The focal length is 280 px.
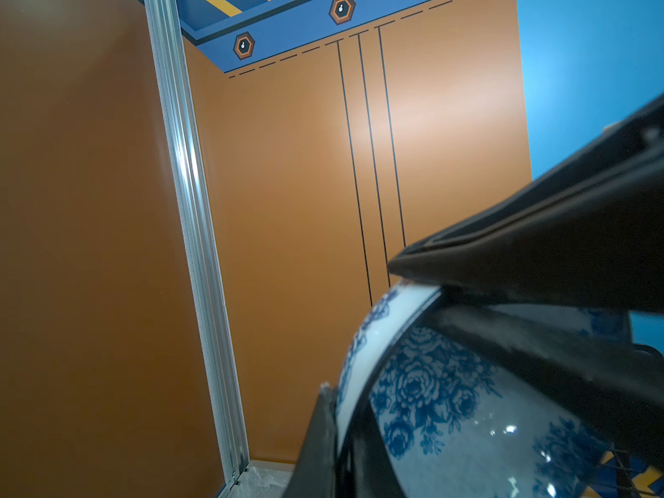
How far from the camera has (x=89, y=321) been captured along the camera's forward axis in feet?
1.350

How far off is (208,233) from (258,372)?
297 mm

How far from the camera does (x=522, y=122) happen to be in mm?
412

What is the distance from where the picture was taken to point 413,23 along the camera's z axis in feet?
1.454

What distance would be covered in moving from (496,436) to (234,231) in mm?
556

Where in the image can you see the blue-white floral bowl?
[429, 388]

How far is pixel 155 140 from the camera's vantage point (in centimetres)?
53.6

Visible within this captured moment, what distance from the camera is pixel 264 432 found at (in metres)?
0.626

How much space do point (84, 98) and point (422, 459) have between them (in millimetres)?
592

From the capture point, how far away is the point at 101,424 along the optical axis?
412mm

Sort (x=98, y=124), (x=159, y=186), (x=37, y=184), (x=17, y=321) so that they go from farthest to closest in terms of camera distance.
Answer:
(x=159, y=186) > (x=98, y=124) > (x=37, y=184) > (x=17, y=321)

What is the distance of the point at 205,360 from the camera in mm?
596

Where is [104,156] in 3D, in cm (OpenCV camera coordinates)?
(-35.4, -13.6, 45.0)

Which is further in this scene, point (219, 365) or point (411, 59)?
point (219, 365)

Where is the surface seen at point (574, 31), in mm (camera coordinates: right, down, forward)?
(348, -291, 380)

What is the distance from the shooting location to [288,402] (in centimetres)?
59.8

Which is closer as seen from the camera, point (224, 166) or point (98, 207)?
point (98, 207)

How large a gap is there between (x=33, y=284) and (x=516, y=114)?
27.23 inches
